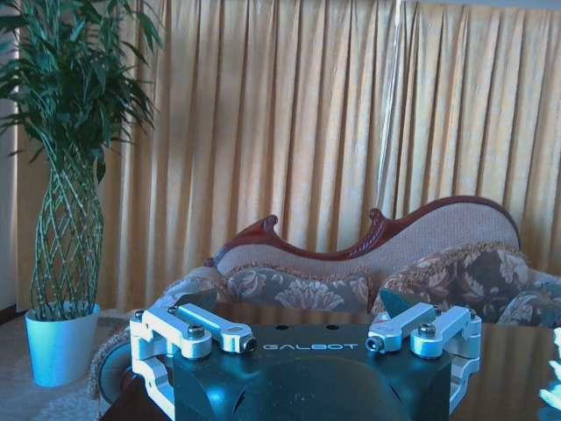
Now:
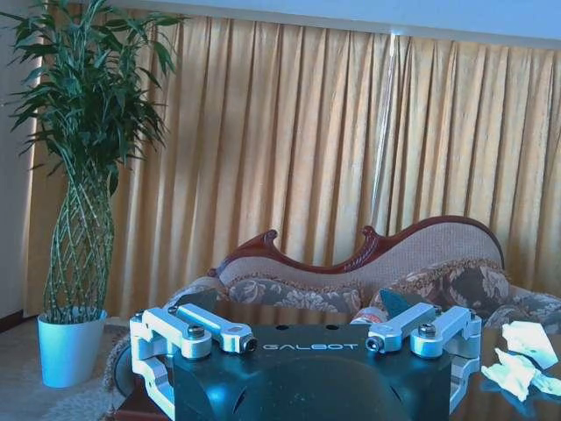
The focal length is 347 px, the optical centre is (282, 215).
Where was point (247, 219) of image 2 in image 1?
[246, 204]
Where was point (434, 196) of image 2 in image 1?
[443, 175]
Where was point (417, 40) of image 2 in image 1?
[425, 6]
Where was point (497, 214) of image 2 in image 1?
[511, 192]
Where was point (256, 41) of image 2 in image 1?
[250, 11]
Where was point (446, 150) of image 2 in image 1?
[456, 125]
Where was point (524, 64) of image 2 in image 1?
[542, 28]
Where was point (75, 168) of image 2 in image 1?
[57, 154]
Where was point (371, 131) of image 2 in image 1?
[375, 107]
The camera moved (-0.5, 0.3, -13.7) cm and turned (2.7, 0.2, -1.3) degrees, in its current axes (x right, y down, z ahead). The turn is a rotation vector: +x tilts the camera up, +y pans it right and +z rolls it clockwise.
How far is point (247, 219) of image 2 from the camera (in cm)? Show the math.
Same point in image 1: (246, 204)
Lens distortion: small
Without the rotation = (246, 204) rotated by (-2.7, -0.2, 1.3) degrees = (245, 220)
Parallax in x = 245 - 247 = -2 px, too small to triangulate
Depth by eye ≈ 257.8 cm
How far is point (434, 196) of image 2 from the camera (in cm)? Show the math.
Same point in image 1: (443, 175)
Lens distortion: small
Without the rotation = (443, 175) rotated by (-2.7, -0.2, 1.3) degrees = (442, 195)
Parallax in x = 442 - 434 = 8 px, too small to triangulate
Depth by eye ≈ 258.7 cm
